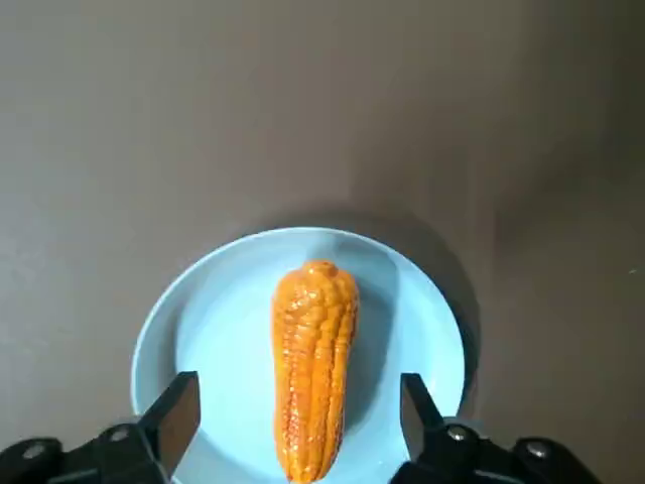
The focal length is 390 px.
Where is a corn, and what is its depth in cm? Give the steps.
Pixel: (315, 342)
Endpoints: (274, 370), (345, 373)
Size in the image = √((345 − 274)² + (373 − 370)²) = 71 px
Actual size ≈ 3.7 cm
Distance from the camera = focal length × actual size / size in the image = 390 × 3.7 / 71 = 20.3 cm
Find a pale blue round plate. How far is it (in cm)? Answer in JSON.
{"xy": [414, 323], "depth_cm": 22.8}
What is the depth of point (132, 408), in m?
0.230
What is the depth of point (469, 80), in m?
0.207
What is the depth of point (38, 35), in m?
0.182
